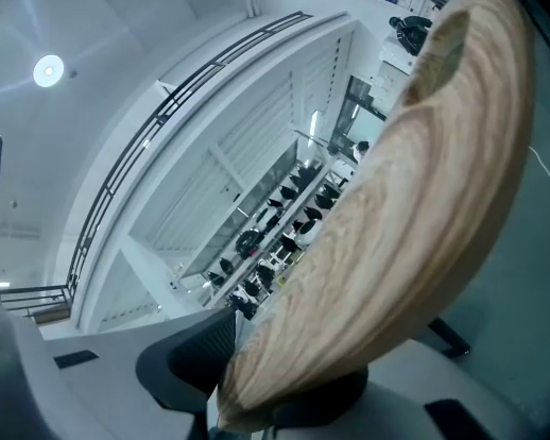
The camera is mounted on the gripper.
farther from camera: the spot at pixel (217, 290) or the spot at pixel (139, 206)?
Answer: the spot at pixel (217, 290)
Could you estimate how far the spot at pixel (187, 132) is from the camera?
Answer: about 5.1 ft
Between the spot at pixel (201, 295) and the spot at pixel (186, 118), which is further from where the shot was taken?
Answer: the spot at pixel (201, 295)
